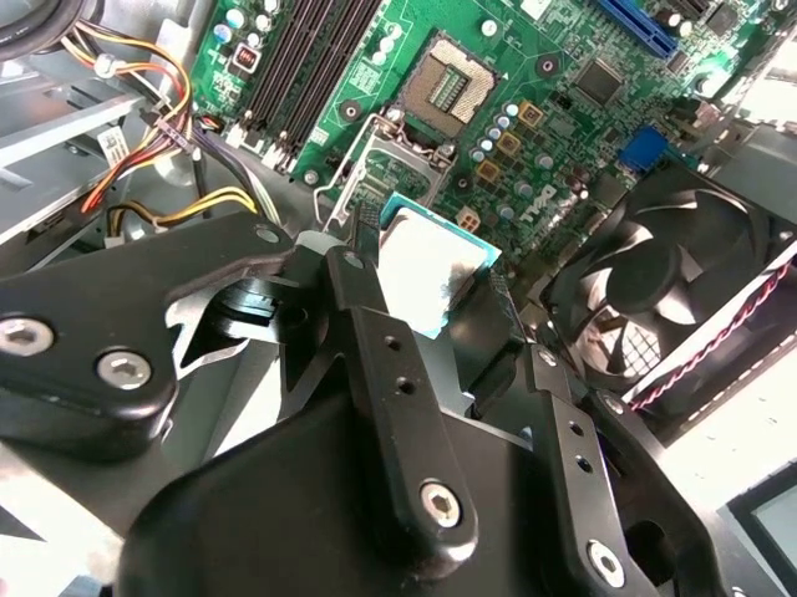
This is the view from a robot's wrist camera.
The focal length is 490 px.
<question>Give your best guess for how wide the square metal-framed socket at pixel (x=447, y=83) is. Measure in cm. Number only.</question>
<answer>3.8</answer>
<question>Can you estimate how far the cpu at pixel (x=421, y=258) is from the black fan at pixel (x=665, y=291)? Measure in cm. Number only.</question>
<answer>11.1</answer>
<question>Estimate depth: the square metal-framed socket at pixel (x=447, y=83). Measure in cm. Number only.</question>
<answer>25.6</answer>
